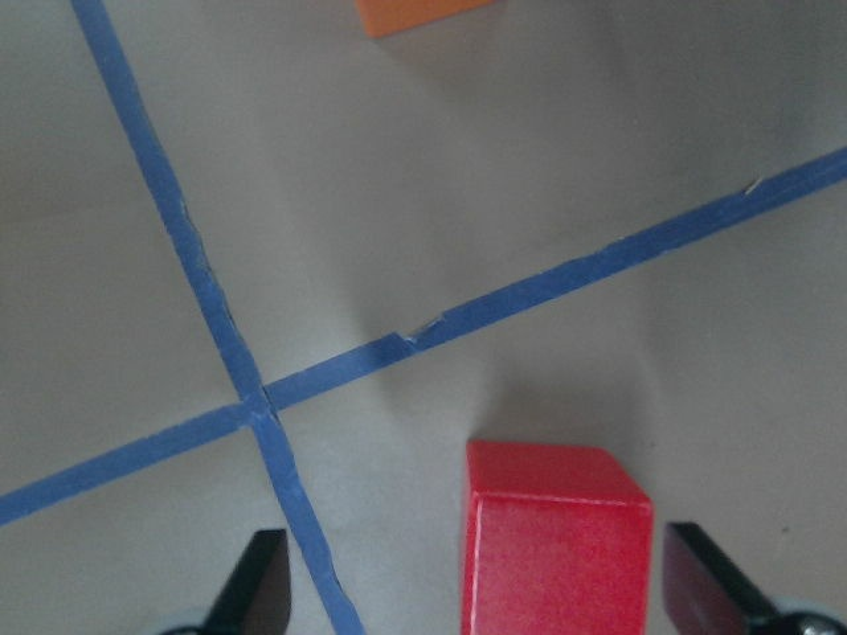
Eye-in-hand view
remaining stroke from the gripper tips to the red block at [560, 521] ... 0.6 cm
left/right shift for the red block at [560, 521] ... 2.4 cm to the right
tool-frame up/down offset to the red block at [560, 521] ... 0.2 cm up
